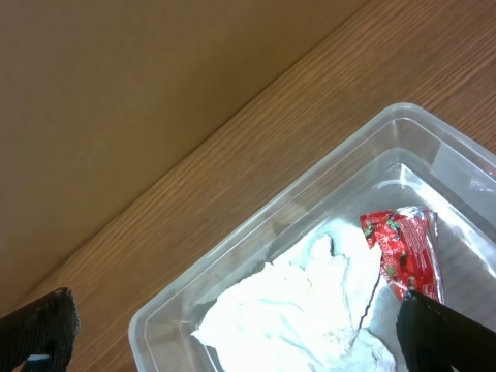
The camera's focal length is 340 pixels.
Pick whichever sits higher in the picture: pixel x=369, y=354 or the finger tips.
The finger tips.
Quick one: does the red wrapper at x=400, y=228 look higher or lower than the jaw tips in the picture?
Higher.
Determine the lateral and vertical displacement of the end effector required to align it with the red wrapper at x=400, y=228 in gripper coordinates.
6.0 in to the right / 3.8 in down.
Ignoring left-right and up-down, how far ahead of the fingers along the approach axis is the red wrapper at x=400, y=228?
7.7 in.
